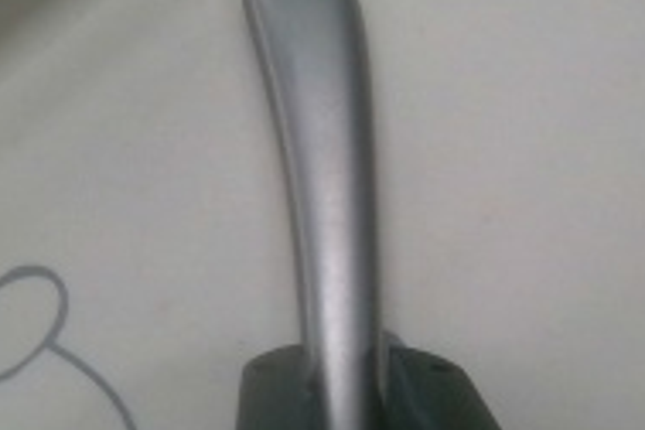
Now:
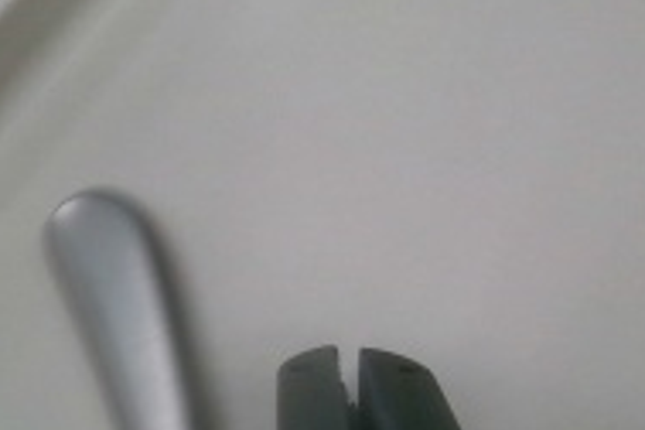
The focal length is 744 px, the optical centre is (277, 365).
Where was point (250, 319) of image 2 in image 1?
[435, 162]
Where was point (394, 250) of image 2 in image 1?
[591, 128]
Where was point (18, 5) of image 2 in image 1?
out of view
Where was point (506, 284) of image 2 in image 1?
out of view
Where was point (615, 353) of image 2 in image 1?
out of view
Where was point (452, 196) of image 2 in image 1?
out of view
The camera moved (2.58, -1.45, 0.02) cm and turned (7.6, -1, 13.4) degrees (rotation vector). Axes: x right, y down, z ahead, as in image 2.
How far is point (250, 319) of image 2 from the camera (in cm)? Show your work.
Match in image 1: (435, 162)
Lens distortion: small
Corrected for the turn = (435, 162) rotated by (-7.6, 1, -13.4) degrees = (405, 232)
Parallax in x = 405 − 250 = 155 px
Pixels from centre = 405 − 277 = 128 px
Depth = (focal length × move right − pixels from centre × move ahead) ÷ parallax = (744 × 2.58 − 128 × 0.02) ÷ 155 = (1919.52 − 2.56) ÷ 155 = 1916.96 ÷ 155 = 12.4 cm
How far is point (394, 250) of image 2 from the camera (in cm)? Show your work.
Match in image 1: (591, 128)
Lens distortion: small
Corrected for the turn = (591, 128) rotated by (-7.6, 1, -13.4) degrees = (544, 166)
Parallax in x = 544 − 394 = 150 px
Pixels from centre = 544 − 277 = 267 px
Depth = (focal length × move right − pixels from centre × move ahead) ÷ parallax = (744 × 2.58 − 267 × 0.02) ÷ 150 = (1919.52 − 5.34) ÷ 150 = 1914.18 ÷ 150 = 12.8 cm
